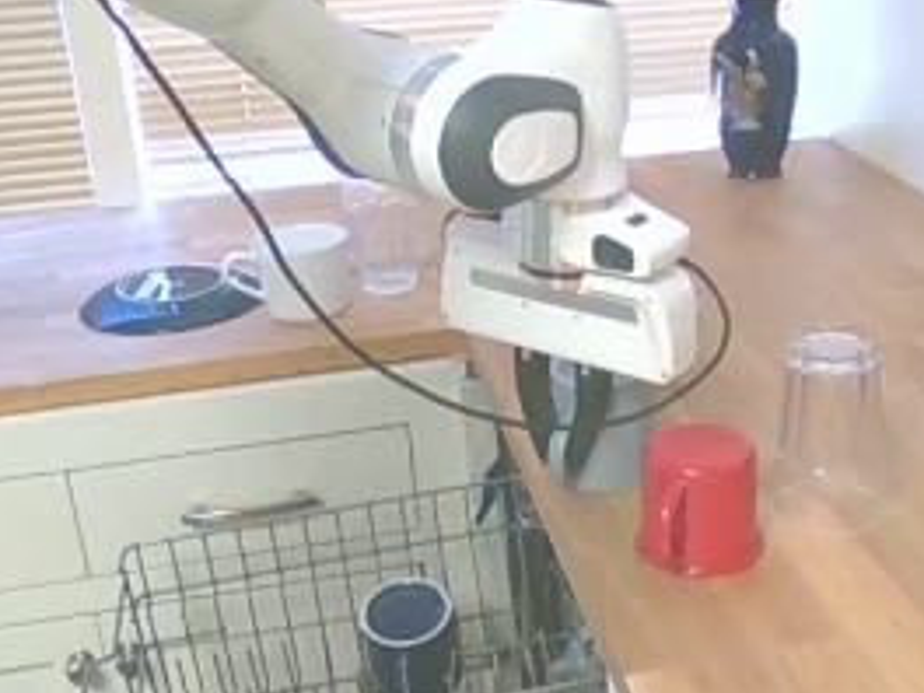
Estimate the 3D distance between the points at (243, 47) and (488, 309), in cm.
27.3
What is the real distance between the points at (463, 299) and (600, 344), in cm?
11.8
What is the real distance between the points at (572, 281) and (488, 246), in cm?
7.6
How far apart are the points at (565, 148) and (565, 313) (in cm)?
14.4
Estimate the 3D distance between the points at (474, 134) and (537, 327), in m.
0.20
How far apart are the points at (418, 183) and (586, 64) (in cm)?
13.2
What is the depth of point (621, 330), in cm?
93.7
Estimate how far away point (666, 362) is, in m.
0.92
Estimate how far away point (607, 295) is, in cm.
93.6
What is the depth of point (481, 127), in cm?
81.0
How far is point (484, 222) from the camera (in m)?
0.99
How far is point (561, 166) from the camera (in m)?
0.85
